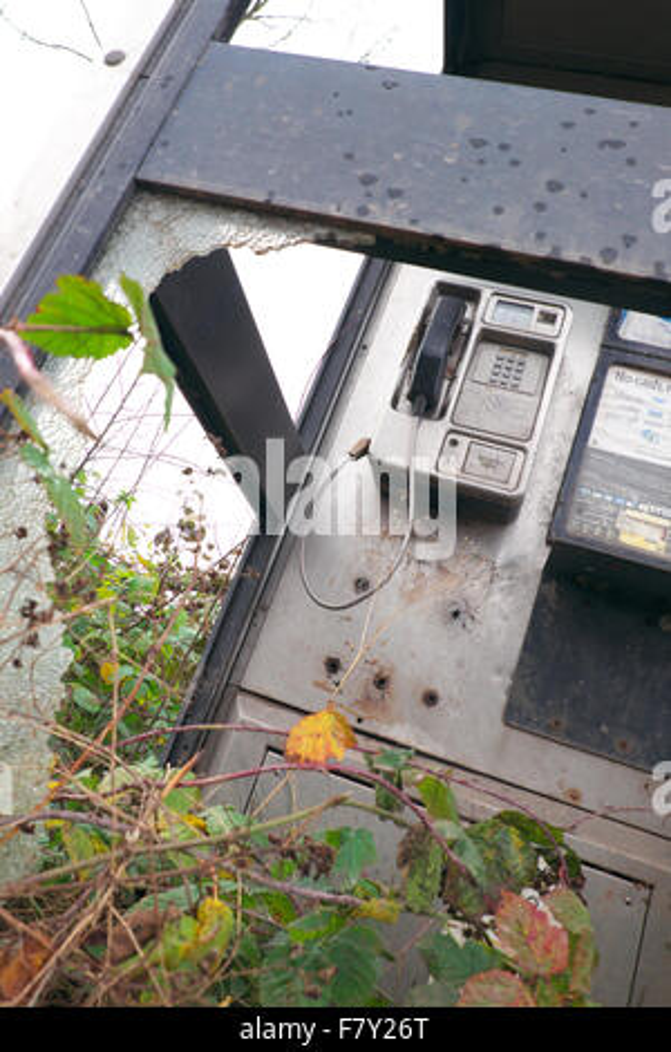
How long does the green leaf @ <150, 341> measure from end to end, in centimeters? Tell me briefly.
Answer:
8.0 centimeters or so.
